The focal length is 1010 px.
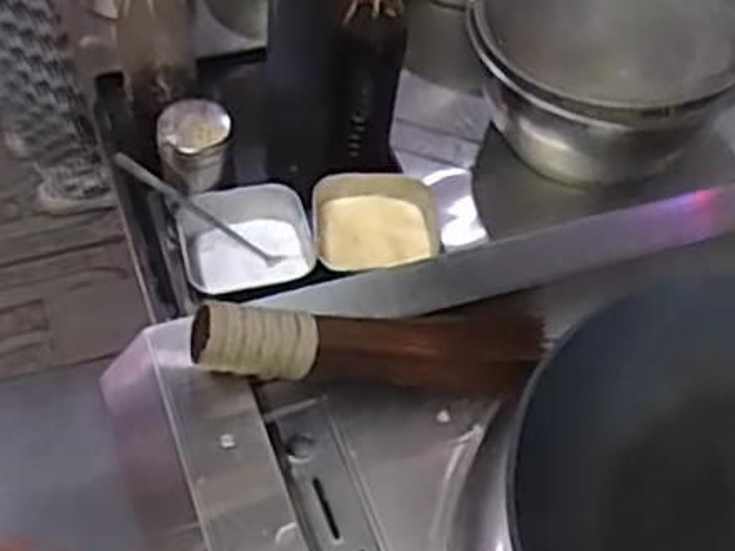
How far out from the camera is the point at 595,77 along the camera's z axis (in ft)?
3.181

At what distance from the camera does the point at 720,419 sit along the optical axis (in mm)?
749

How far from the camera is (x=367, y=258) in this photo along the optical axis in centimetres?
84.6

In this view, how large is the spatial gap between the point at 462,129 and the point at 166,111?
1.106 feet

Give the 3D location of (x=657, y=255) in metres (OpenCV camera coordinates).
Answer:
(0.236, -0.016, 0.828)

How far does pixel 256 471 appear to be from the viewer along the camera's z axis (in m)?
0.685

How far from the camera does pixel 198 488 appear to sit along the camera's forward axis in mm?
671

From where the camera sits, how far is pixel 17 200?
175.8cm

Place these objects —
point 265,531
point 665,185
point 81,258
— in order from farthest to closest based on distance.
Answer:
1. point 81,258
2. point 665,185
3. point 265,531

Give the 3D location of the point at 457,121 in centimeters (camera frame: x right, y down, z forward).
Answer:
(9.3, -15.8, 104.0)

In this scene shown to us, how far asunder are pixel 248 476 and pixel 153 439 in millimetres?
933

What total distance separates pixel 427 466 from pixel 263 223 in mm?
252

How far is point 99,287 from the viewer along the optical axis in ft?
5.644

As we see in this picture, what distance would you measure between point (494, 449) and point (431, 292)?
0.132m

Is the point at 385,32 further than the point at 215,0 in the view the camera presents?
No

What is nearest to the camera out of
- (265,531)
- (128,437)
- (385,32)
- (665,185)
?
(265,531)

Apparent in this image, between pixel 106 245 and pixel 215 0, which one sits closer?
pixel 215 0

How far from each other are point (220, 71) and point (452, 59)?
270 mm

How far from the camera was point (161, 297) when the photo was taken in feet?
2.775

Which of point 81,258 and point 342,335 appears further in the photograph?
point 81,258

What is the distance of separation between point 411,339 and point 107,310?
104.4 centimetres

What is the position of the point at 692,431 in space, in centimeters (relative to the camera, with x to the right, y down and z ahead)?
(23.0, 11.0, 72.1)

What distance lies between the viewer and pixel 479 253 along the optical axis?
2.674ft
